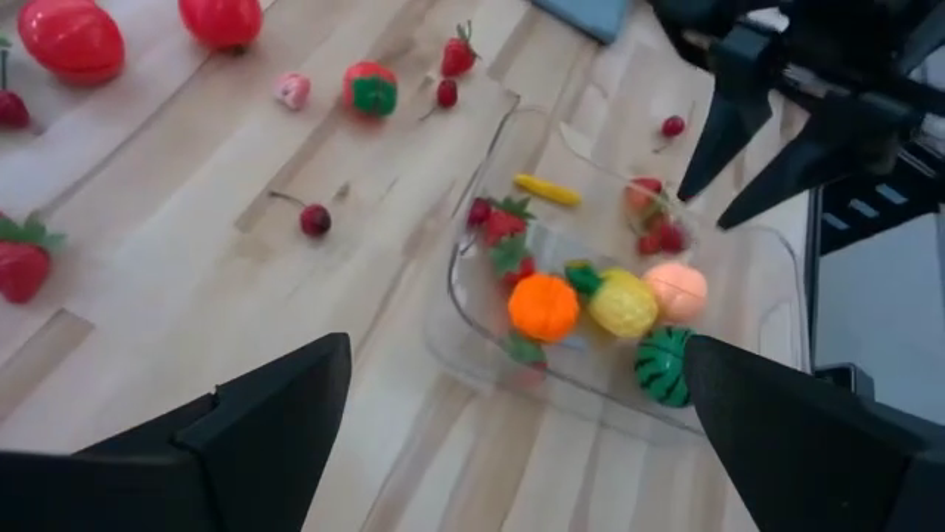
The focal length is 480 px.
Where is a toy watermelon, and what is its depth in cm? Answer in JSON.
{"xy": [660, 348], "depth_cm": 36.2}
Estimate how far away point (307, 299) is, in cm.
33.4
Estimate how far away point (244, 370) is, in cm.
30.4
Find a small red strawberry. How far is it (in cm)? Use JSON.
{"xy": [27, 244], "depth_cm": 27.0}
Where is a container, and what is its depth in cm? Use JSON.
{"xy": [743, 257], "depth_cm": 49.9}
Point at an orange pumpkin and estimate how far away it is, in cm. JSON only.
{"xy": [542, 302], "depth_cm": 34.9}
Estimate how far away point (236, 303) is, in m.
0.317
